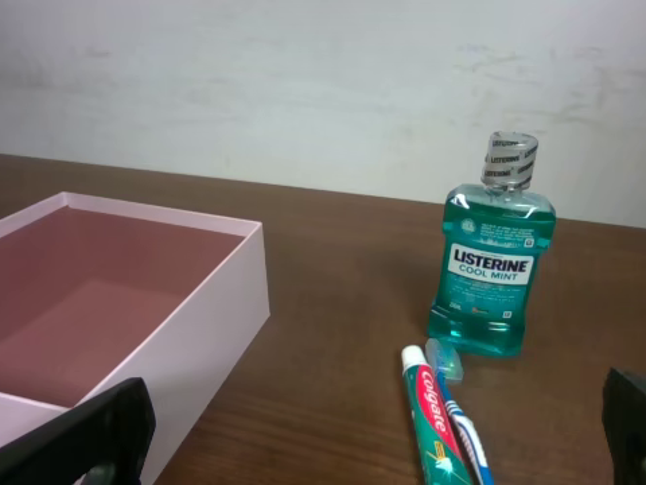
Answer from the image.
Estimate how far point x=100, y=322 lies from point x=645, y=369 in the physical scene. [millimetres] No need to be exact. Write numbers in words. Four hundred fifty-seven millimetres.
Let me know the depth of point x=565, y=266. [millimetres] No need to be exact. Write numbers in words. Four hundred sixty-seven millimetres.
what's the real distance point x=439, y=231 to point x=395, y=35
[millimetres] No need to be exact. Write numbers in words. Two hundred forty-seven millimetres.
Give me the depth of point x=448, y=150. [millimetres] No need to be exact. Write numbers in words. Five hundred seventy-five millimetres.
How much distance separates the camera from point x=645, y=369, in millimetres? No need to be exact. Write numbers in words. Three hundred twenty-nine millimetres.
How far back from the lens is point x=100, y=322, in millimetres? No need to be exact. Write numbers in words. Three hundred ninety-three millimetres.
how far away is point x=439, y=231 from the camera in this shot
[millimetres] No need to be exact. Write numbers in words. Five hundred forty-three millimetres.
